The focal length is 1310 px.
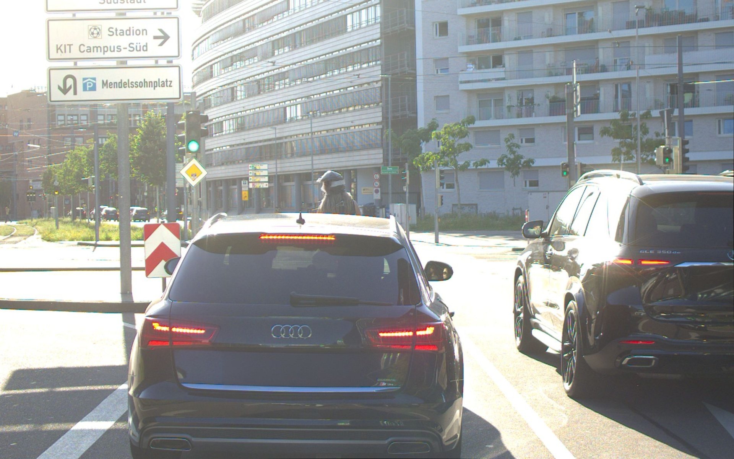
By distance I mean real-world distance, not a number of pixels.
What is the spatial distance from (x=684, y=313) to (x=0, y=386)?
5.77 m

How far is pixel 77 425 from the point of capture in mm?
8950

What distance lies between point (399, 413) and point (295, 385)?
0.53 m

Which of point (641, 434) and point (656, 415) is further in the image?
point (656, 415)

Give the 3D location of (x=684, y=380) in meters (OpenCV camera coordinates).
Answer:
(2.28, 1.10, 9.31)

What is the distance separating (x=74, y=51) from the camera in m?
19.3

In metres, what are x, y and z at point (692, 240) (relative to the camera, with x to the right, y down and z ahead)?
(2.34, 0.11, 9.33)

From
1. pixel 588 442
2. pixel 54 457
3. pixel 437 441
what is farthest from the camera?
pixel 588 442

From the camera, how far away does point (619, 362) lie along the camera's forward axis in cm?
929

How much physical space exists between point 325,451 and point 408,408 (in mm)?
461

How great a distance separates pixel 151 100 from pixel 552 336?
9.14 m

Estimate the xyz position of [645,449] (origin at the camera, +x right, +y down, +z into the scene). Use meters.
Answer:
(1.78, 1.41, 8.29)

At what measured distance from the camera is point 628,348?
9.23 metres

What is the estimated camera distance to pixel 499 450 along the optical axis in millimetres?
8205

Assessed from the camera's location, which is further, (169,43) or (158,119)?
(158,119)

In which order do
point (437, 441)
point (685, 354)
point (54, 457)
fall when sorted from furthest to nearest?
point (685, 354)
point (54, 457)
point (437, 441)

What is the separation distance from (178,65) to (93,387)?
30.6 ft

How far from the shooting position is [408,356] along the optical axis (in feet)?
21.6

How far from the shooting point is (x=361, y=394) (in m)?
6.57

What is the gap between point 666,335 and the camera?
918cm

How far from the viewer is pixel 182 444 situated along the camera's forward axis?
21.5 ft

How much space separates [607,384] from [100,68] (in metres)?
11.6

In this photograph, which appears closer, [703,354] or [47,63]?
[703,354]
